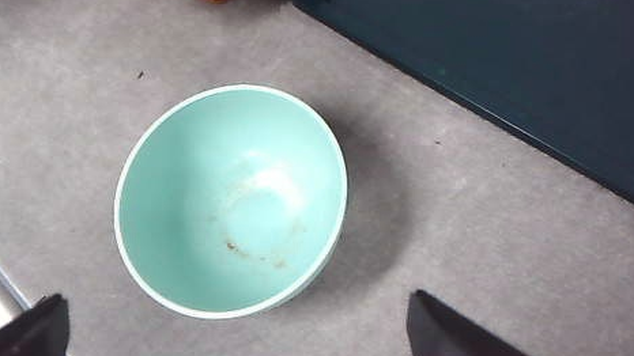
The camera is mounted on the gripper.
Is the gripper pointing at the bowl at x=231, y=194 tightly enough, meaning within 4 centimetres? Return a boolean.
False
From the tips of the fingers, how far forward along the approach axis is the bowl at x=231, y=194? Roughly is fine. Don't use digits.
Twenty-two centimetres
